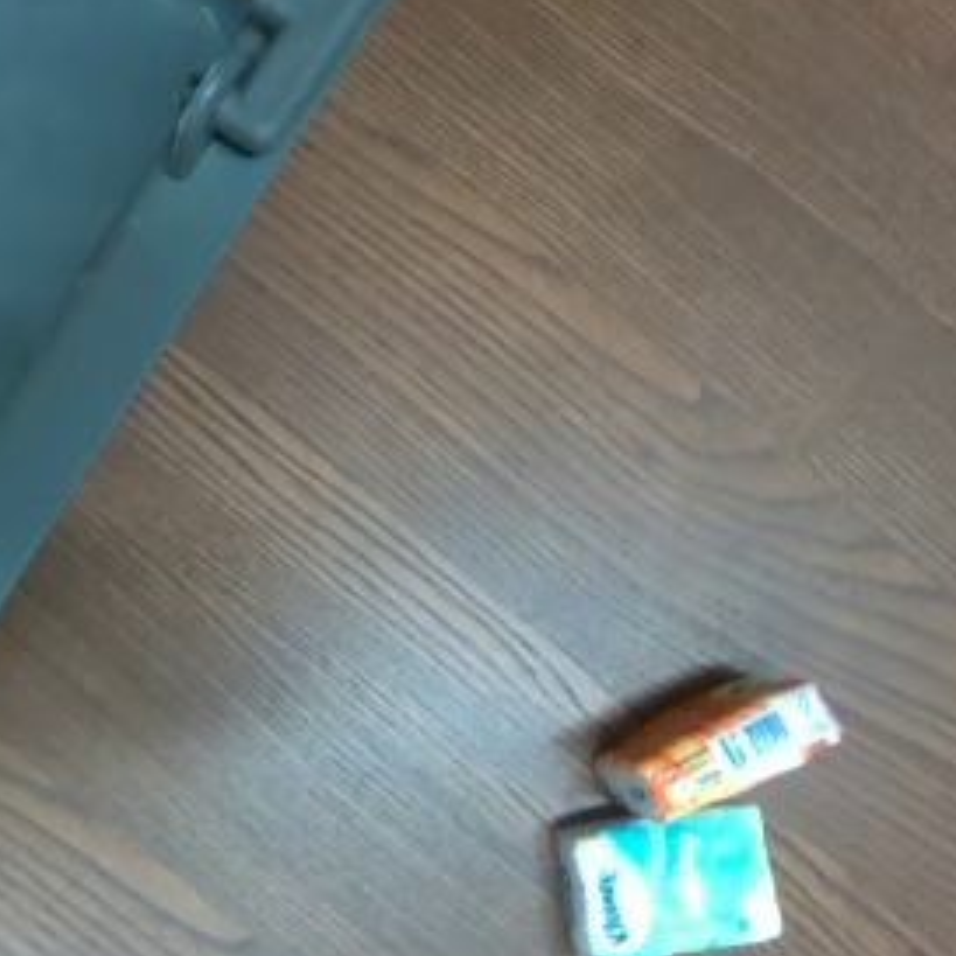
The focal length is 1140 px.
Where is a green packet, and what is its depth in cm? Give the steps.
Position in the image: (670, 873)
Edge pixels: (573, 904), (770, 874)
Apparent size = √((770 - 573)² + (904 - 874)²) = 199 px
Real size ≈ 7.6 cm
Depth = focal length · real size / apparent size = 1140 · 7.6 / 199 = 43.5 cm
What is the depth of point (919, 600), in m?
0.469
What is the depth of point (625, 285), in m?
0.464
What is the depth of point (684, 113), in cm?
47.0
